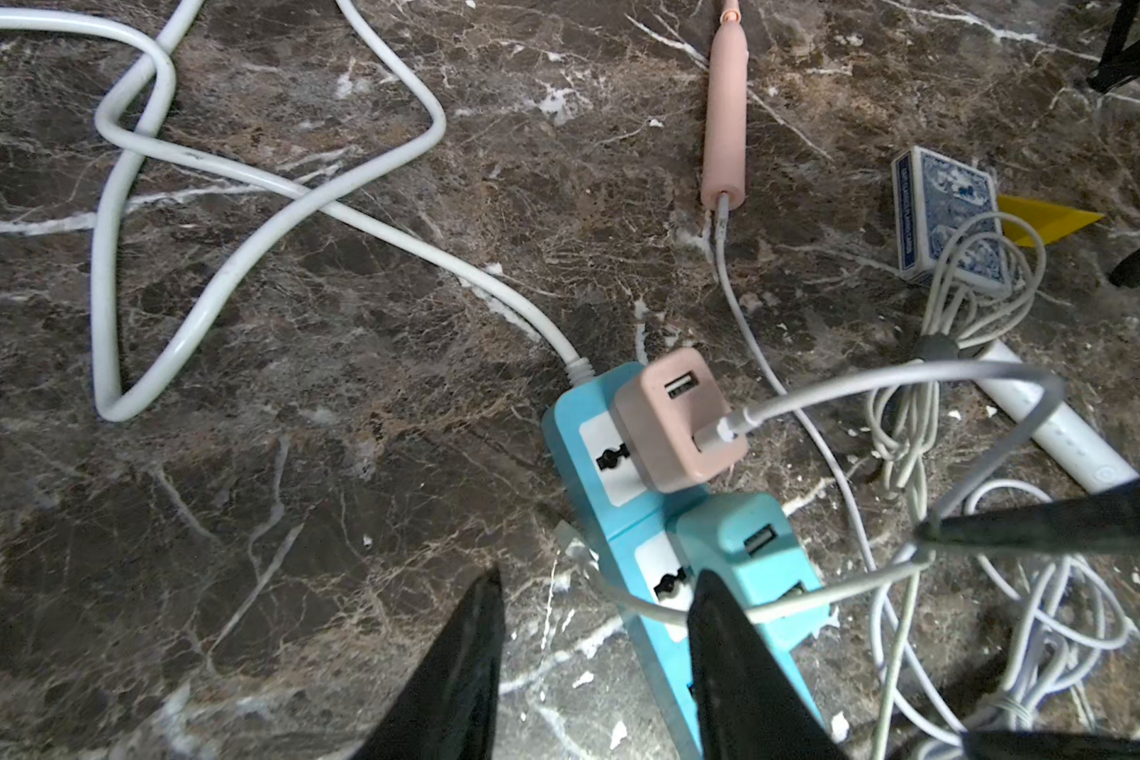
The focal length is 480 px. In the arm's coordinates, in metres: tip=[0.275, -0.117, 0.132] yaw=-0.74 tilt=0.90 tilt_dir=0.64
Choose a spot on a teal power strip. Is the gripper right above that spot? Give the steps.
Teal power strip: pixel (659, 537)
Spot straight below the gripper: (521, 564)
Offset right in the image ≈ 0.051 m
Offset up in the image ≈ 0.010 m
Image right, in the arm's axes = (cos(yaw), sin(yaw)) = (cos(-0.74), sin(-0.74)) = (0.738, -0.674)
Image up, in the arm's axes = (-sin(yaw), cos(yaw)) = (0.674, 0.738)
Move = offset right × image right + offset up × image up = 0.051 × (0.738, -0.674) + 0.010 × (0.674, 0.738) = (0.044, -0.027) m
New position = tip + move = (0.275, -0.117) + (0.044, -0.027) = (0.319, -0.144) m
Length of the move = √(0.044² + (-0.027)²) = 0.052 m
Lined up (within 0.02 m)? 0.052 ≥ 0.02, so no
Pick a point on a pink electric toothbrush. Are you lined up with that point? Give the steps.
Pink electric toothbrush: pixel (725, 123)
Spot straight below the gripper: (521, 564)
Offset right in the image ≈ 0.109 m
Offset up in the image ≈ 0.227 m
Image right, in the arm's axes = (cos(yaw), sin(yaw)) = (cos(-0.74), sin(-0.74)) = (0.738, -0.674)
Image up, in the arm's axes = (-sin(yaw), cos(yaw)) = (0.674, 0.738)
Move = offset right × image right + offset up × image up = 0.109 × (0.738, -0.674) + 0.227 × (0.674, 0.738) = (0.233, 0.094) m
New position = tip + move = (0.275, -0.117) + (0.233, 0.094) = (0.508, -0.023) m
Length of the move = √(0.233² + 0.094²) = 0.251 m
Lined up (within 0.02 m)? 0.251 ≥ 0.02, so no
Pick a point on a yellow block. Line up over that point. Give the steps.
Yellow block: pixel (1056, 220)
Spot straight below the gripper: (521, 564)
Offset right in the image ≈ 0.336 m
Offset up in the image ≈ 0.189 m
Image right, in the arm's axes = (cos(yaw), sin(yaw)) = (cos(-0.74), sin(-0.74)) = (0.738, -0.674)
Image up, in the arm's axes = (-sin(yaw), cos(yaw)) = (0.674, 0.738)
Move = offset right × image right + offset up × image up = 0.336 × (0.738, -0.674) + 0.189 × (0.674, 0.738) = (0.375, -0.087) m
New position = tip + move = (0.275, -0.117) + (0.375, -0.087) = (0.650, -0.204) m
Length of the move = √(0.375² + (-0.087)²) = 0.385 m
Lined up to begin with (within 0.02 m)? 0.385 ≥ 0.02, so no
